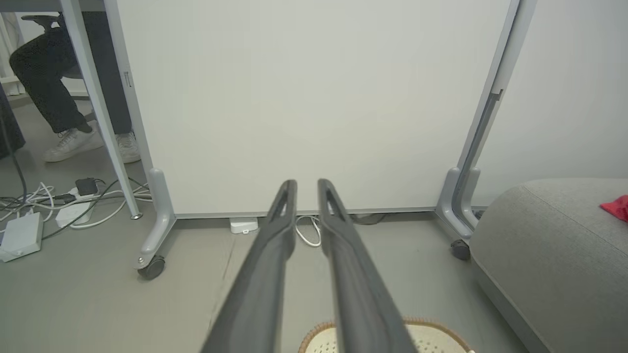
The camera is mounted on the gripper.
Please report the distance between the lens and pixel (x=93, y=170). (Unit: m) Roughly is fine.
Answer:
1.22 meters from the camera.
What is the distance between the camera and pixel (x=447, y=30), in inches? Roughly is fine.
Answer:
24 inches from the camera.
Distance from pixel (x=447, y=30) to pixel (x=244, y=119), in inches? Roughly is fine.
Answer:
I get 23 inches.
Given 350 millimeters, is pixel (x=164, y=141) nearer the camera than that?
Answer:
no
